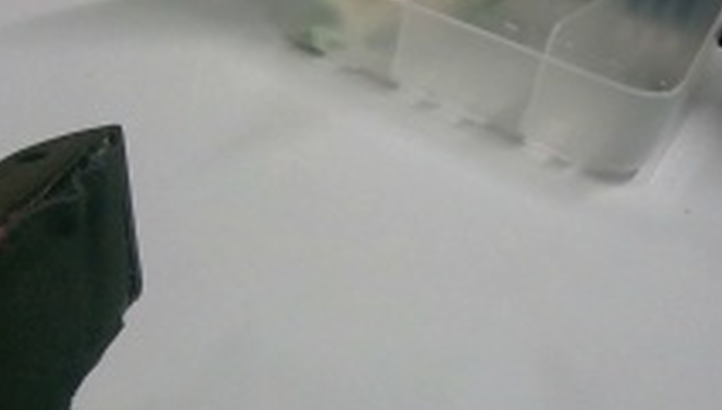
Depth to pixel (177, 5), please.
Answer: 0.439 metres
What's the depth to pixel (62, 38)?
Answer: 0.386 metres
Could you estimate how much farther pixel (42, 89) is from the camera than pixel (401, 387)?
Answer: 0.112 metres
